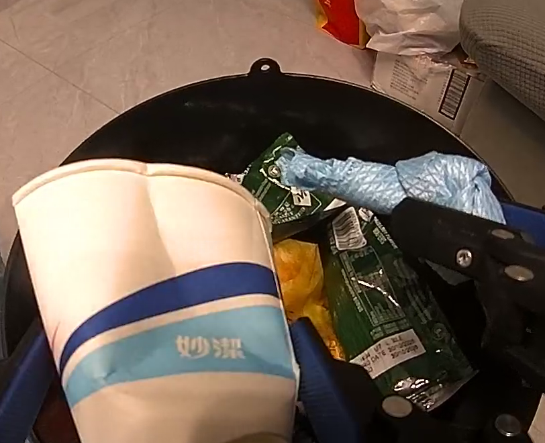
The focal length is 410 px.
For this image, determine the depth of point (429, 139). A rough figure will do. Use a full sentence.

The distance from the camera to point (429, 139) comes out to 20 cm.

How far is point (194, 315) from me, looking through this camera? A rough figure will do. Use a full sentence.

Point (194, 315) lies at roughly 10 cm from the camera.

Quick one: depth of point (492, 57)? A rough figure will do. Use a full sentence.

Measured from the camera, point (492, 57) is 44 cm away.

